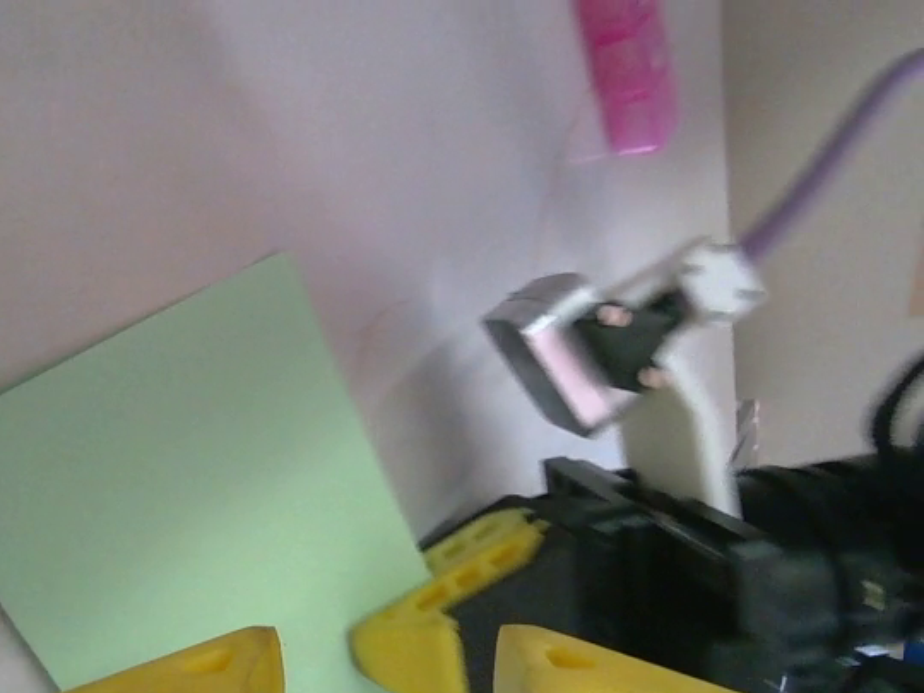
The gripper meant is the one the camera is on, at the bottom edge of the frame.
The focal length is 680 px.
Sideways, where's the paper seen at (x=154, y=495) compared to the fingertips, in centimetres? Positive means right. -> -5
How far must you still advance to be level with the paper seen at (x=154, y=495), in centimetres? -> 6
